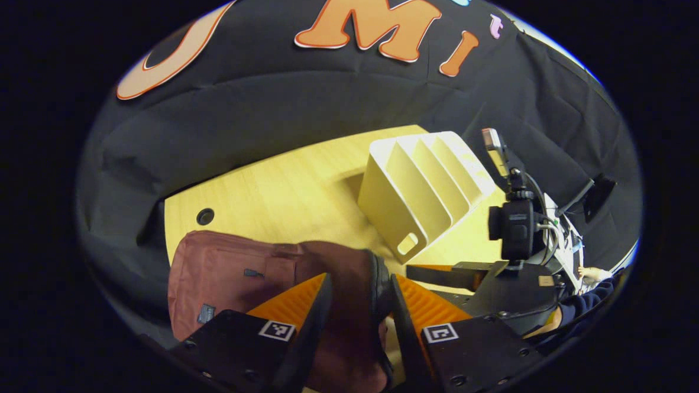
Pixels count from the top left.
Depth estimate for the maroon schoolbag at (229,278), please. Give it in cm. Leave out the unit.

25

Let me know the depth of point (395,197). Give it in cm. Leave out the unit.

34

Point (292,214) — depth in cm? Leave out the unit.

45

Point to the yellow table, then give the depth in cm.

(288,195), 48 centimetres

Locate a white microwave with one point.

White microwave not found.

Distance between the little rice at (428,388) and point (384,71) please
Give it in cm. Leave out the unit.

Little rice not visible.

